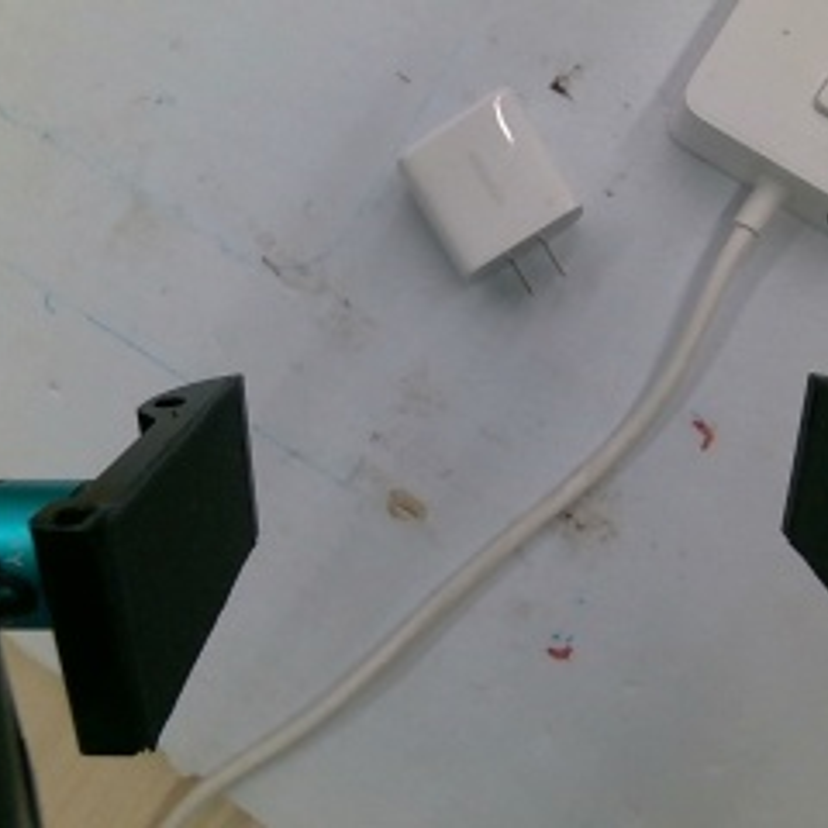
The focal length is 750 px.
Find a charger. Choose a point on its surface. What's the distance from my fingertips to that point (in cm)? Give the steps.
Where the fingertips would meet: at (519, 463), depth ≈ 11.4 cm
Charger: at (491, 208), depth ≈ 24.9 cm
Forward = object depth - fingertip depth = 24.9 - 11.4 = 13.5 cm
Right of the fingertips ≈ 0.2 cm
Down from the fingertips ≈ -7.6 cm
Straight-line distance = √(forward² + right² + down²) = √(13.5² + 0.2² + (-7.6)²) = 15.5 cm
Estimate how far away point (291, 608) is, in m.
0.294
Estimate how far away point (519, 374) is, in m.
0.278
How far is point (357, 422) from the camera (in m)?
0.287
